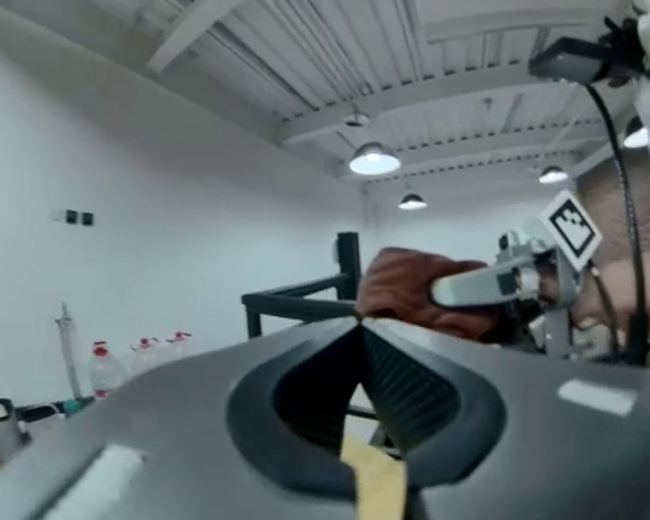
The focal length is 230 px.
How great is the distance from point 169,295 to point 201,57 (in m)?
1.957

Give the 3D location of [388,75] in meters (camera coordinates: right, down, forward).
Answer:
(0.547, -1.627, 1.554)

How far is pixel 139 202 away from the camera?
4.675 ft

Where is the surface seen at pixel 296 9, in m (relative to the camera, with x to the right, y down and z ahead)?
(-0.248, -1.593, 0.942)

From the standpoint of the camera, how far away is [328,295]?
274.7cm

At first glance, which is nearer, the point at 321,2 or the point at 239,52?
the point at 321,2

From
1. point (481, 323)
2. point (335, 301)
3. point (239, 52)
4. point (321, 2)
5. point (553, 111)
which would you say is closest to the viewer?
point (481, 323)

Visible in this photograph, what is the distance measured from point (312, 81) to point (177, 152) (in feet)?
4.433

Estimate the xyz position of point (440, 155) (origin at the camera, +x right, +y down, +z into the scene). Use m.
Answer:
(1.666, -1.460, 2.792)

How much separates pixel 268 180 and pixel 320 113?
37.03 inches

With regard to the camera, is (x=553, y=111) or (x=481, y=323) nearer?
(x=481, y=323)

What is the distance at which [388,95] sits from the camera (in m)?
1.718

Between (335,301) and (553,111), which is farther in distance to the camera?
(553,111)

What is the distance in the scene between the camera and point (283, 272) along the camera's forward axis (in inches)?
107.37

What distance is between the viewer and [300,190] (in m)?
2.883

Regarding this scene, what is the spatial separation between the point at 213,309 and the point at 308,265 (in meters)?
1.370

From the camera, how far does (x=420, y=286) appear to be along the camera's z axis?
197 mm

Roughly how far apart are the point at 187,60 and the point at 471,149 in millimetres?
3484

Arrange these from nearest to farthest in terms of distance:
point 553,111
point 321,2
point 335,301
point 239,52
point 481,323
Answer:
point 481,323, point 335,301, point 321,2, point 239,52, point 553,111

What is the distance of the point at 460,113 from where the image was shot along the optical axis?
1.981m

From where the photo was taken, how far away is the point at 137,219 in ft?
4.724

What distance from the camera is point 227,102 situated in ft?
5.906

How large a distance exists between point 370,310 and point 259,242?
2.350 metres
